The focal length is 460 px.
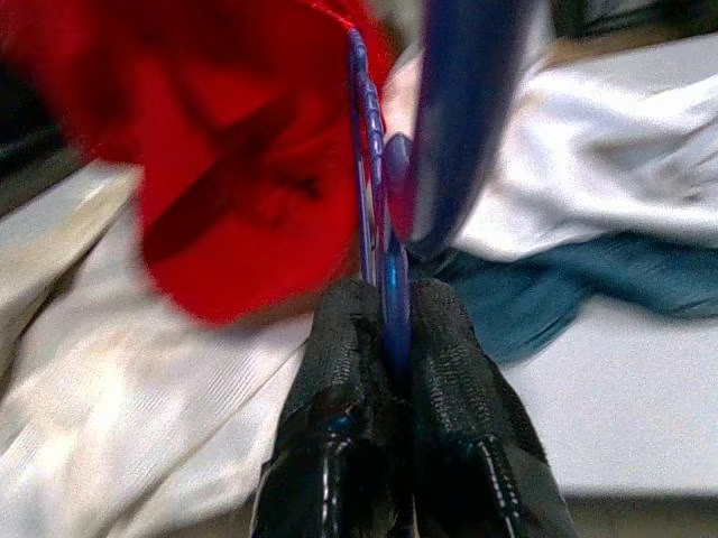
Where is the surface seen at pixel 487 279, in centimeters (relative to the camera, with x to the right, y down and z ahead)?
(8.1, 1.0, 29.0)

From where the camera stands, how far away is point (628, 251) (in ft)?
0.94

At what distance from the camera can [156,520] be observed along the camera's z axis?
21.4 cm

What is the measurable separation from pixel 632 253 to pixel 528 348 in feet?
0.32

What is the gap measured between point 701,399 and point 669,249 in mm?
106

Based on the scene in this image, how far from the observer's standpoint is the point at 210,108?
263 mm

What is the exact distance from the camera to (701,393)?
0.22 metres

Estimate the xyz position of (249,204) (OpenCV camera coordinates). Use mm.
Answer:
(-72, -39, 293)

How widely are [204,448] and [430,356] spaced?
207 millimetres

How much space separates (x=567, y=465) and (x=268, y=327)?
0.594 feet

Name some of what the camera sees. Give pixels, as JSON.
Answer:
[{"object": "blue hanger", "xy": [376, 223]}]

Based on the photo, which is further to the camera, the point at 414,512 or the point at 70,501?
the point at 70,501

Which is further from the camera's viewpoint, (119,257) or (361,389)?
(119,257)

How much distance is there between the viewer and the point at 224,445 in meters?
0.23

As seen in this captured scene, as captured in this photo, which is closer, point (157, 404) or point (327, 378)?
point (327, 378)

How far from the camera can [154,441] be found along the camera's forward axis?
0.24 m

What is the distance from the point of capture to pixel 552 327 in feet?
0.86

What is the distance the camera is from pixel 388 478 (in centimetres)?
6.0
